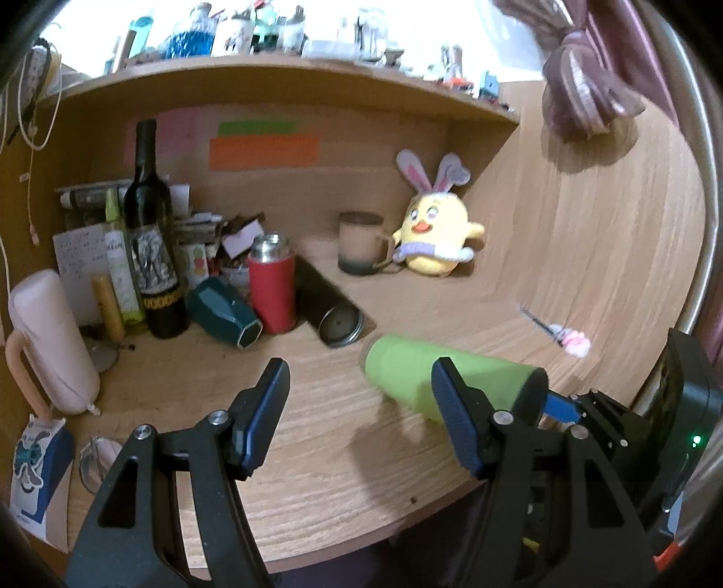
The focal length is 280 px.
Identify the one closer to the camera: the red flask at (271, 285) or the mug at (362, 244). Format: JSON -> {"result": "red flask"}
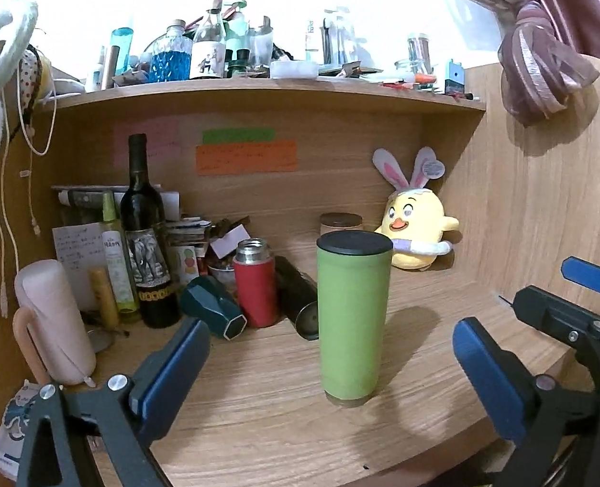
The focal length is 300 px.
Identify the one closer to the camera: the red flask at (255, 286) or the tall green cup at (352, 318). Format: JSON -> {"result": "tall green cup"}
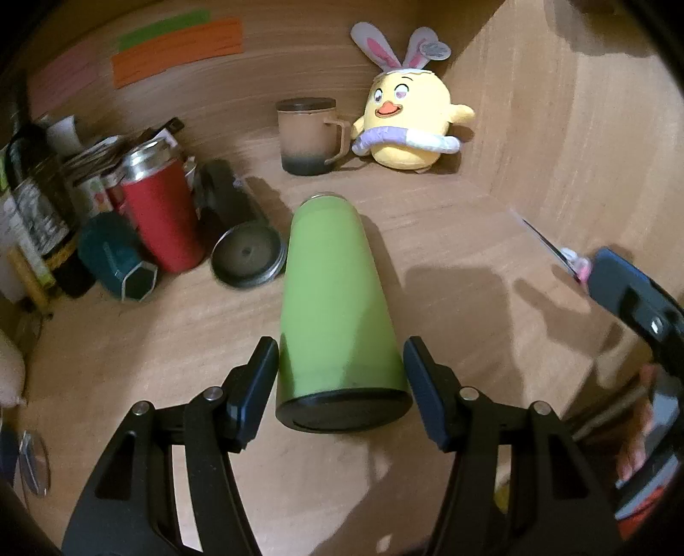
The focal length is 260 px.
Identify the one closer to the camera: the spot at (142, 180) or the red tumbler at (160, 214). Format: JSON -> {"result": "spot at (142, 180)"}
